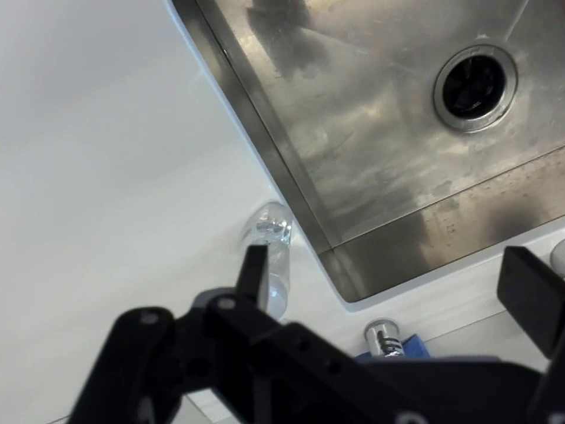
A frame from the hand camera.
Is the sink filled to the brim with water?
No, the sink is not filled with water.

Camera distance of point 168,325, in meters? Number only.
0.106

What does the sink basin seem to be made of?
It seems to be made of stainless steel.

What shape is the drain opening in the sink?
The drain opening is round.

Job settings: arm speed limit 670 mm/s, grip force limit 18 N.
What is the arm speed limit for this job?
670 mm/s

